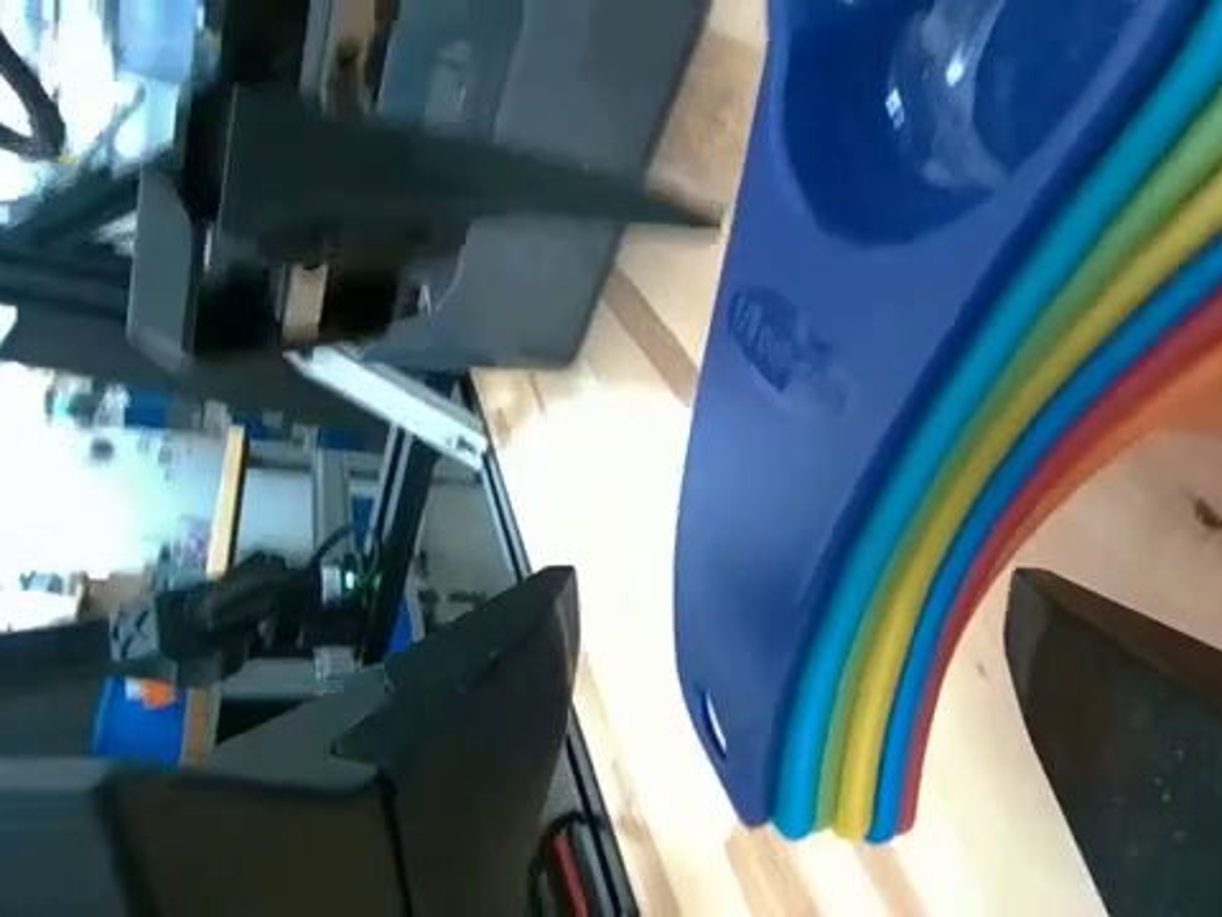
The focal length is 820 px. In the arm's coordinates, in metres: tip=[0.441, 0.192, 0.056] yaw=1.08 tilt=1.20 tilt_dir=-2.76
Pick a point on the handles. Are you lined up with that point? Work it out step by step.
Handles: pixel (915, 561)
Going straight down, the gripper lands at: (803, 604)
Error right in the image: about 0.030 m
Error up in the image: about 0.001 m
Image right, in the arm's axes = (cos(yaw), sin(yaw)) = (cos(1.08), sin(1.08)) = (0.471, 0.882)
Image up, in the arm's axes = (-sin(yaw), cos(yaw)) = (-0.882, 0.471)
Move = error right * image right + error up * image up = 0.030 * (0.471, 0.882) + 0.001 * (-0.882, 0.471) = (0.013, 0.027) m
Goal = tip + move = (0.441, 0.192) + (0.013, 0.027) = (0.454, 0.219) m
Length of the move = sqrt(0.013^2 + 0.027^2) = 0.030 m
Lined up (within 0.02 m)? 0.030 >= 0.02, so no
